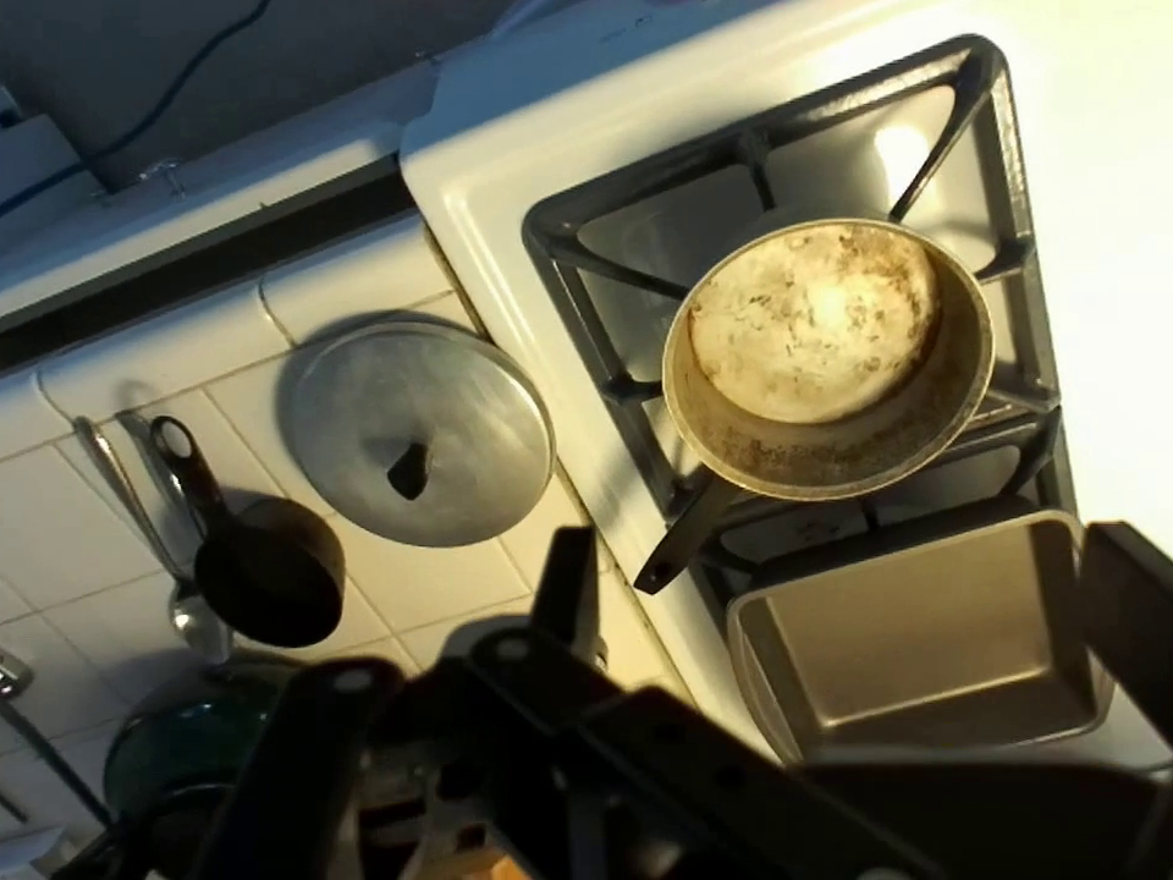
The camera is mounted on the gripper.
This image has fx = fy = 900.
- teleop here, will the metal lid fit between the pads at 34 cm open?
- yes
- what's the real distance the metal lid at x=435, y=405 to the saucepan at x=825, y=356
- 22.5 cm
